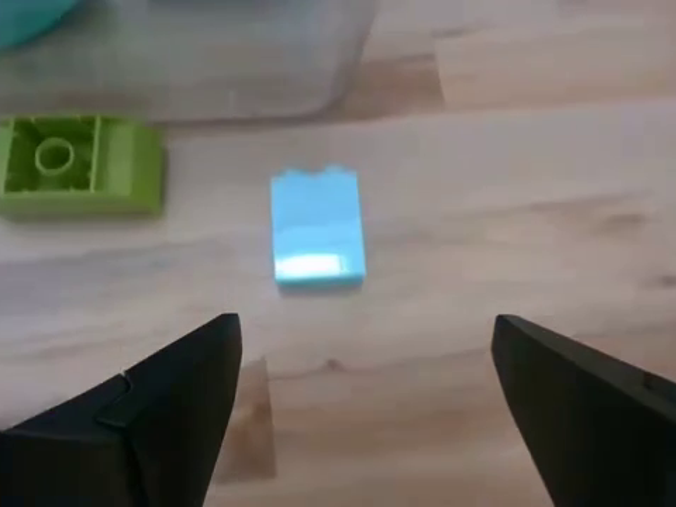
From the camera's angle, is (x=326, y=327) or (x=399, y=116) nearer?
(x=326, y=327)

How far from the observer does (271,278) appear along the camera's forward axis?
0.174 m

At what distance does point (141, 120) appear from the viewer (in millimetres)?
188

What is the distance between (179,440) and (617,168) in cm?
19.9

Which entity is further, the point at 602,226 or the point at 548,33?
the point at 548,33

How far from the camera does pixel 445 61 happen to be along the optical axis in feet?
0.662

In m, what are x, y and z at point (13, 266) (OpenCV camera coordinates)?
(-0.123, 0.005, 0.170)

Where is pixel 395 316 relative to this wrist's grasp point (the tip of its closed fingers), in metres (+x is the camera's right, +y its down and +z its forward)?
(0.013, 0.004, 0.063)

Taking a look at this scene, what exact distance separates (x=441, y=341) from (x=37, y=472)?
0.146 meters

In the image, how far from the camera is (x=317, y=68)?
197mm

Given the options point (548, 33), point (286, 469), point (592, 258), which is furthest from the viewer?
point (548, 33)

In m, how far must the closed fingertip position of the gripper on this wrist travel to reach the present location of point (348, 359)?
0.061

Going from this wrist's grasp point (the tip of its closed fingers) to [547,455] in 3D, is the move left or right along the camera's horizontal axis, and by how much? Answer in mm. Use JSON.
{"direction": "right", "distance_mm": 31}

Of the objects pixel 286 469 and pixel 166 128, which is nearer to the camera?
pixel 286 469

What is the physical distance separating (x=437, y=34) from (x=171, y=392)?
19.4 cm

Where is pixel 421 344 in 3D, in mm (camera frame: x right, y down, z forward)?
(31, 34, 170)

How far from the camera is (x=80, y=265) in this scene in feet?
0.561

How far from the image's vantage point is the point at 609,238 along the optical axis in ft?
0.605

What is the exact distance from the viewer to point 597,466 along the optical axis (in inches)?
2.83

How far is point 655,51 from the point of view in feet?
0.685

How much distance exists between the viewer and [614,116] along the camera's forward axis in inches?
7.84

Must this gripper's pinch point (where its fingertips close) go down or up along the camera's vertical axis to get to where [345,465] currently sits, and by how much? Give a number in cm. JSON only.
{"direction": "down", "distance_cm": 5.4}

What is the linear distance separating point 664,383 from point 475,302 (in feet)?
0.343

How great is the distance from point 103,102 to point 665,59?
249 mm

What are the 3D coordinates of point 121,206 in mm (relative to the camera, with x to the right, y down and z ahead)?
(-80, -17, 167)

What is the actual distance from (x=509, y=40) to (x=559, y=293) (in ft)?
0.379

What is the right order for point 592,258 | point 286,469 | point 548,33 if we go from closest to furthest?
point 286,469 → point 592,258 → point 548,33
